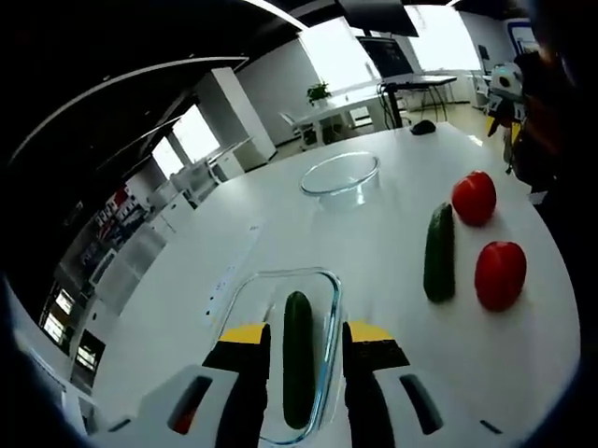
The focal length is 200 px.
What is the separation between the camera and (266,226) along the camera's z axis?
45.6 centimetres

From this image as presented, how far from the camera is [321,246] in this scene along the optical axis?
0.328 meters

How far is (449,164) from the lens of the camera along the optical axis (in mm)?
339

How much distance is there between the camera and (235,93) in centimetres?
328.5

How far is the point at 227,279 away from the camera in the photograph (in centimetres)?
36.6

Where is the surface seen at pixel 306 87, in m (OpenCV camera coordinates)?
(0.014, -3.127, 3.596)

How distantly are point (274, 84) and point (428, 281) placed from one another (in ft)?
16.168

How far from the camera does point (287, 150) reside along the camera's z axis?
13.288ft

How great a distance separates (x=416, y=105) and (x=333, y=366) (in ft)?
15.401

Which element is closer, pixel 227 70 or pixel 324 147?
pixel 324 147

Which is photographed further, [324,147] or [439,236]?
[324,147]

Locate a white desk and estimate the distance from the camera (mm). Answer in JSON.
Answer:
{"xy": [346, 107], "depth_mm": 1803}

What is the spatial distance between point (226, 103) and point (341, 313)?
4271 mm

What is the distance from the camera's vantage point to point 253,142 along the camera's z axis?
370.4 cm

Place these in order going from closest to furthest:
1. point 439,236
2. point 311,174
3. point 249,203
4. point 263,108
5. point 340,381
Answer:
point 340,381 < point 439,236 < point 311,174 < point 249,203 < point 263,108

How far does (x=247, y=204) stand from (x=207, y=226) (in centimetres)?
17.4

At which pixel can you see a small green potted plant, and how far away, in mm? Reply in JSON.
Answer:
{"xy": [319, 91], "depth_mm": 2254}

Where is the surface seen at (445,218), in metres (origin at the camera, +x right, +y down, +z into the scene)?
(0.192, -0.012, 0.223)

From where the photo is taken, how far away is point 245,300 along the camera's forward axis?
0.306 metres
